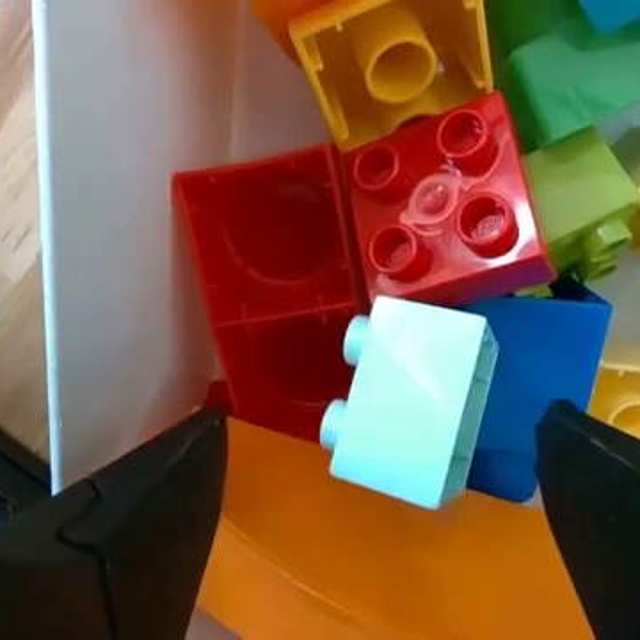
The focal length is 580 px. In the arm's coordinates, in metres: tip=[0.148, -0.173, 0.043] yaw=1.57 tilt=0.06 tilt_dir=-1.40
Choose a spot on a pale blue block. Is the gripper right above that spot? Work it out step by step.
Pale blue block: at (413, 404)
Spot straight below the gripper: (378, 425)
Error right in the picture ≈ 0.005 m
Error up in the picture ≈ 0.012 m
Picture right, in the arm's axes = (cos(yaw), sin(yaw)) = (cos(1.57), sin(1.57)) = (0.001, 1.000)
Picture up, in the arm's axes = (-sin(yaw), cos(yaw)) = (-1.000, 0.001)
Move = error right × picture right + error up × picture up = 0.005 × (0.001, 1.000) + 0.012 × (-1.000, 0.001) = (-0.012, 0.005) m
New position = tip + move = (0.148, -0.173) + (-0.012, 0.005) = (0.136, -0.168) m
Distance to move = √((-0.012)² + 0.005²) = 0.013 m
Lined up (within 0.02 m)? 0.013 < 0.02, so yes
